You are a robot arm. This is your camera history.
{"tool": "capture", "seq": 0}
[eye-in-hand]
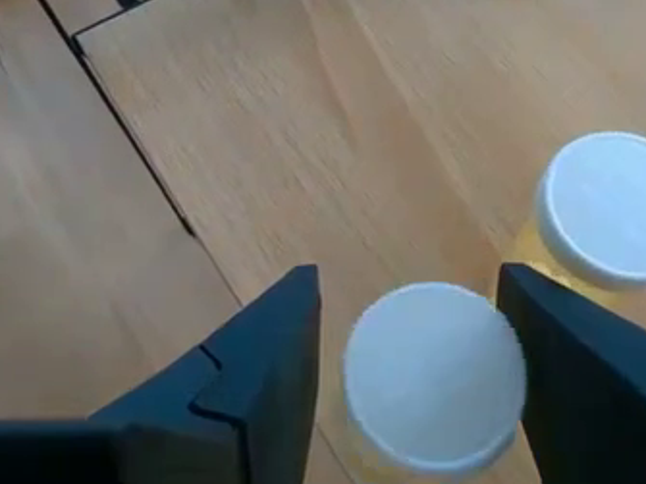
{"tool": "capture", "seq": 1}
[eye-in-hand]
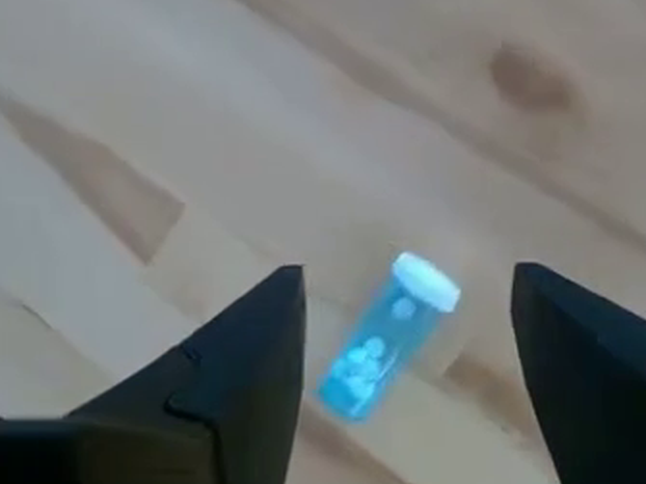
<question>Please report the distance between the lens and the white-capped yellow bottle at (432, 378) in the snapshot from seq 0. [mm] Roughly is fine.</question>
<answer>87 millimetres.</answer>
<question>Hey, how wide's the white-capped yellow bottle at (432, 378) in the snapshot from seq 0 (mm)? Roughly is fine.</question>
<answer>25 millimetres.</answer>
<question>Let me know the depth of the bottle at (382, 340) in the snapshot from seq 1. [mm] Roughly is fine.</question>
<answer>246 millimetres.</answer>
